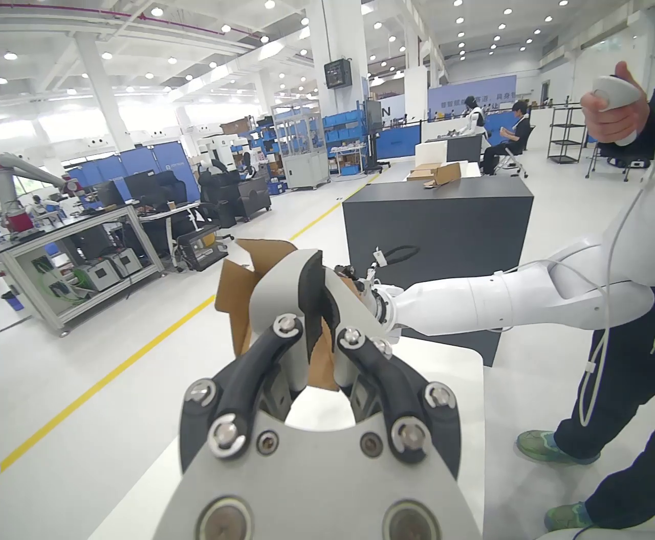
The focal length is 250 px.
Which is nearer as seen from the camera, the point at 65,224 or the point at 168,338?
the point at 168,338

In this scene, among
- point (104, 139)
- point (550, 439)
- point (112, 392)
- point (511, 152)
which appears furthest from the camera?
point (104, 139)

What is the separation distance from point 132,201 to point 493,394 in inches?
148.34

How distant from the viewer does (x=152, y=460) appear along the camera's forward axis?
113.9 cm

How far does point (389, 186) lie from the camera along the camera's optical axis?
1293 mm

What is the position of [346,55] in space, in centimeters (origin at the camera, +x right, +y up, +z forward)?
(66.8, 539.7, 578.6)

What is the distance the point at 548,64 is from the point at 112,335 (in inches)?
386.32

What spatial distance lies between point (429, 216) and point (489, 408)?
0.937 meters

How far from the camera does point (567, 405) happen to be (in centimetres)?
101.5

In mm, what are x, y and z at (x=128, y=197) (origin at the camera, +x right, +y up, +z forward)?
(-2525, 1004, 3115)

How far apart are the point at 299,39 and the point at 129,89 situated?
4.408 m

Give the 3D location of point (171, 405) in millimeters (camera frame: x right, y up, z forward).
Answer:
(-874, -781, 1397)

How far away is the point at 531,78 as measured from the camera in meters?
5.539

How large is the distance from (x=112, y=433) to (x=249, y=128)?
712.3cm

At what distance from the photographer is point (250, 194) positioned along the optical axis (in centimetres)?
463.0

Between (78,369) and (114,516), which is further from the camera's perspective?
(78,369)

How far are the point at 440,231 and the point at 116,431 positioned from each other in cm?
200.4

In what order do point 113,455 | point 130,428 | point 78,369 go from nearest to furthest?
point 113,455 → point 130,428 → point 78,369

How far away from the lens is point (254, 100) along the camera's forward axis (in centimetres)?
679.6

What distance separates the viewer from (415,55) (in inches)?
244.73

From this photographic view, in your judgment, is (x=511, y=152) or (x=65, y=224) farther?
(x=511, y=152)

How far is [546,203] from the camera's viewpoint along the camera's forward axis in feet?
9.924

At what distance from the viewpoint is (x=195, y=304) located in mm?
2339
